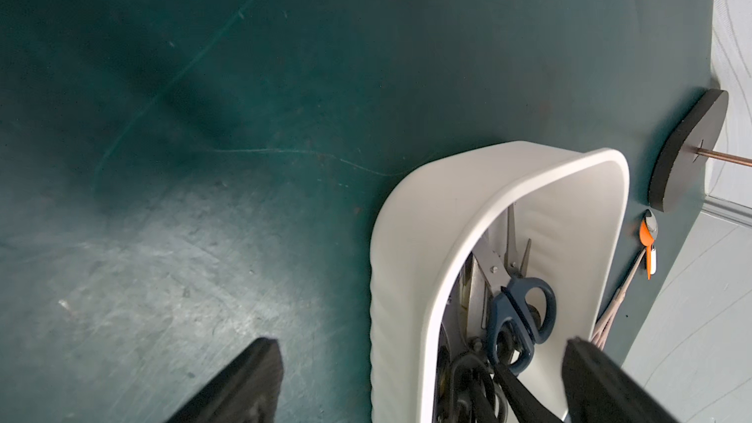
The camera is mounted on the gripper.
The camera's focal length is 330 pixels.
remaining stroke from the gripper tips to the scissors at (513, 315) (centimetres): 9.7
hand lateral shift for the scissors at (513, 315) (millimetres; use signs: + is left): -59
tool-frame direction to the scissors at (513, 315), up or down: down
